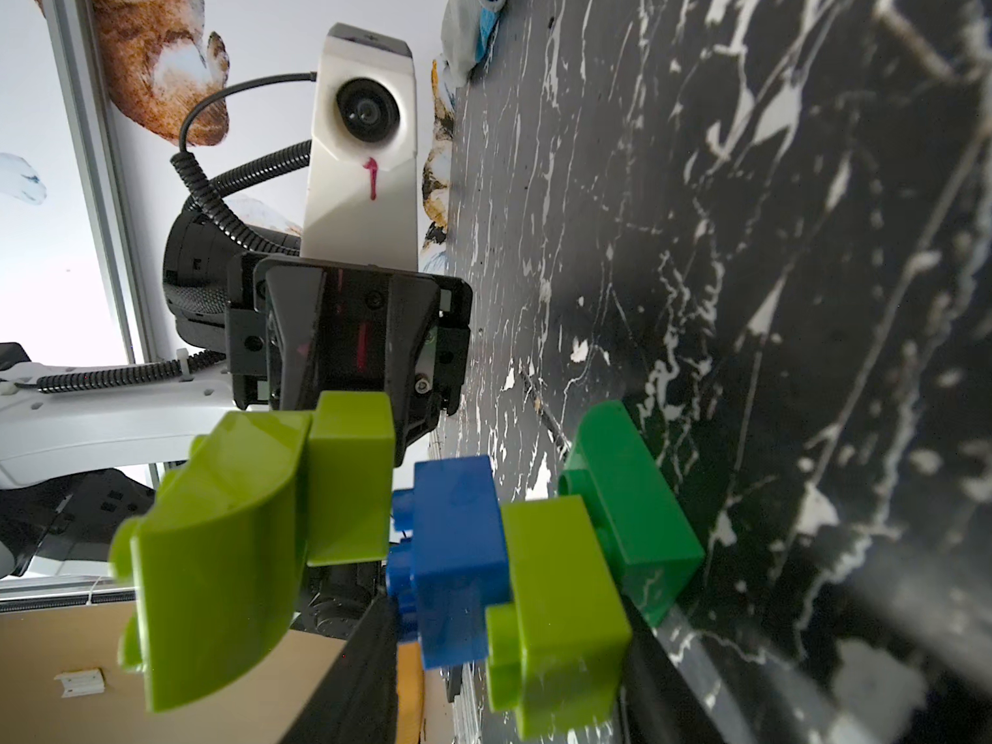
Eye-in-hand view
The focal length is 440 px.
Which direction and how far sideways to align the fingertips with the lime green lego brick at pixel (557, 634)?
Answer: Right 6mm.
Where does the blue brick at pixel (445, 566) sit laterally compared with the fingertips?
Answer: Left 12mm.
In this picture, how far from the camera is the lime green lego brick at pixel (557, 634)?
A: 16mm B: 66mm C: 8mm D: 32mm
Answer: B
